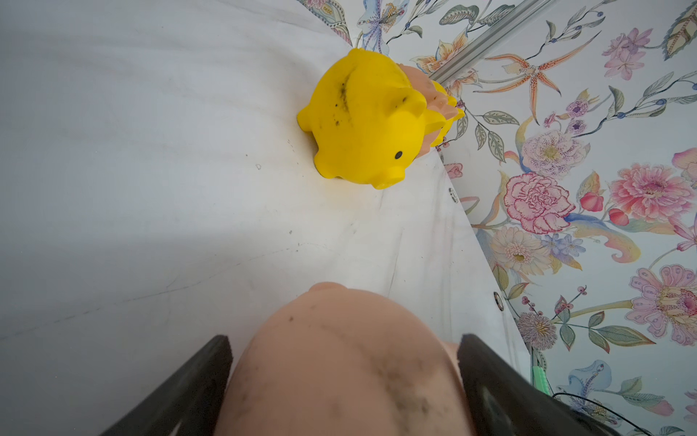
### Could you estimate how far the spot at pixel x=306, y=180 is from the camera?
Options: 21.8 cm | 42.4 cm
21.8 cm

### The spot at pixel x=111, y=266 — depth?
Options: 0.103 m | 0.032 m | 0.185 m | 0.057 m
0.103 m

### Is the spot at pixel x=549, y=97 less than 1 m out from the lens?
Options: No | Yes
Yes

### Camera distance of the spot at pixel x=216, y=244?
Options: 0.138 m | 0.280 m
0.138 m

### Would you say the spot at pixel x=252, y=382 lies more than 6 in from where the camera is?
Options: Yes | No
No

